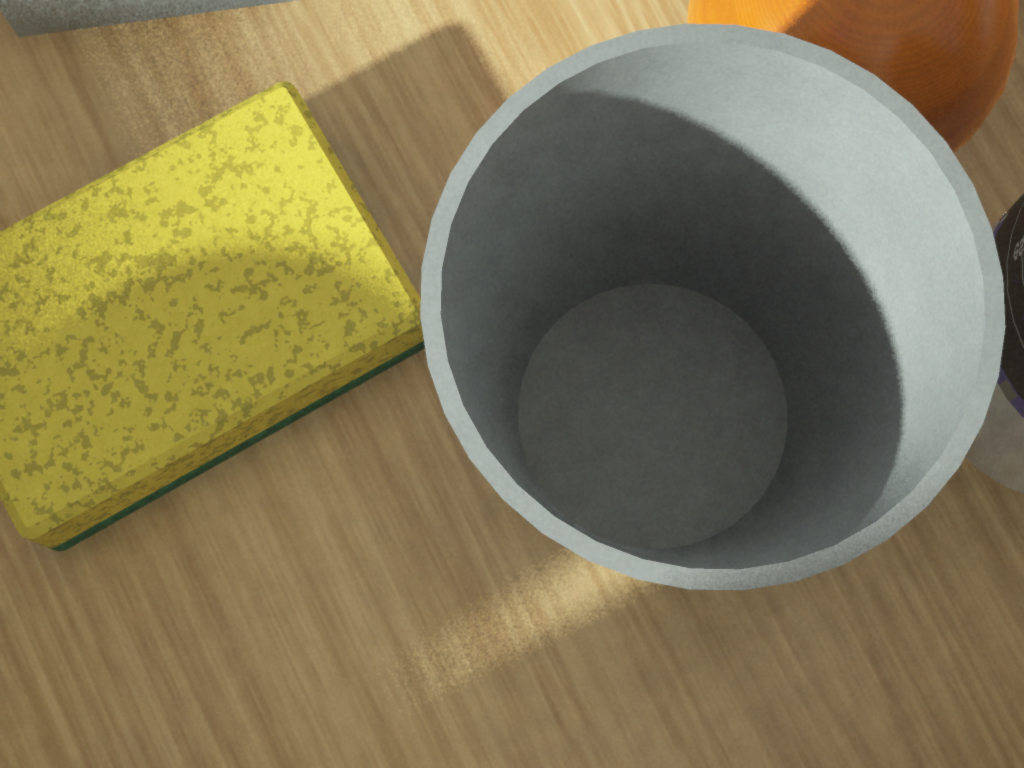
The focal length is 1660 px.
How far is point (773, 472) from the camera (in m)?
0.335
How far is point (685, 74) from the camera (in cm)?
26.4
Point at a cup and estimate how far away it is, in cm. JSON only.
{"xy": [712, 306], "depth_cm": 34.2}
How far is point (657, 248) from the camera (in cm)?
32.6
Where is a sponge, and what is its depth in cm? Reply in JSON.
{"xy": [187, 315], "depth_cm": 31.9}
